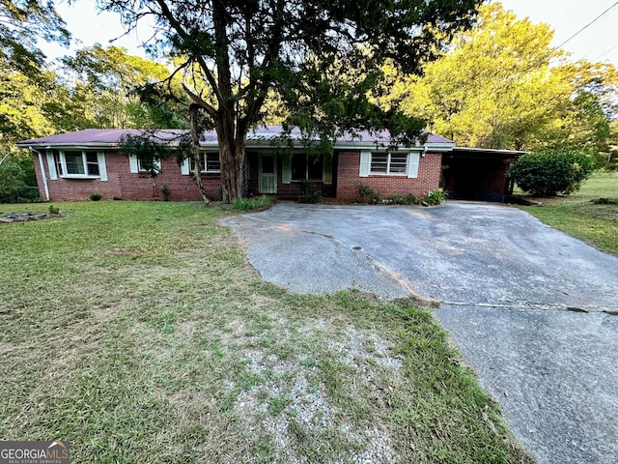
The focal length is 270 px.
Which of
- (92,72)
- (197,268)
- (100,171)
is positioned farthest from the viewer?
(100,171)

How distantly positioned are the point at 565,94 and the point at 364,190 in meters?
19.3

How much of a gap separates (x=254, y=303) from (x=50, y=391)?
5.37ft

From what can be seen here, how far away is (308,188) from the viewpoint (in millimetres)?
12102

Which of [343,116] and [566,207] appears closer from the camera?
[343,116]

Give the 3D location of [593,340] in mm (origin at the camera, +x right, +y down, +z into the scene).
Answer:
(2562, 979, 2463)

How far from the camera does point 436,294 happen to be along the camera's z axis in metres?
3.35

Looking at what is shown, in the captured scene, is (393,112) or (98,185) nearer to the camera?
(393,112)

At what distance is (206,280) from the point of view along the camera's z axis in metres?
3.52

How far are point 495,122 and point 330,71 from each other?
1834 cm

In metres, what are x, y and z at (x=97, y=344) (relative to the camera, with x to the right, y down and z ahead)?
(-1.68, 0.89, 2.17)

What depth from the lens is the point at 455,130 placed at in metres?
21.1

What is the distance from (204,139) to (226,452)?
38.7 feet

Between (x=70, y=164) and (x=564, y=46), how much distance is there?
31.5 metres

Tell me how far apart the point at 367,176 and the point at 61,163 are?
547 inches

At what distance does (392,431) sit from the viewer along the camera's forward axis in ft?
5.08

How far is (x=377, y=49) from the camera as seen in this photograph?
7062 mm

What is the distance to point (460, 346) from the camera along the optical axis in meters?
2.36

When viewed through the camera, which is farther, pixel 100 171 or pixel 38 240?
pixel 100 171

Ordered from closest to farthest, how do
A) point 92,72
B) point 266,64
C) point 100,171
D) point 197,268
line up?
point 197,268
point 266,64
point 92,72
point 100,171

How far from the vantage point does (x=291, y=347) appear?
2.23 m

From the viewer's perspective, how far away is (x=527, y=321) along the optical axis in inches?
110

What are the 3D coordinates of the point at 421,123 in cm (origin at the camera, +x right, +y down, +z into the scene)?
(275, -266, 669)
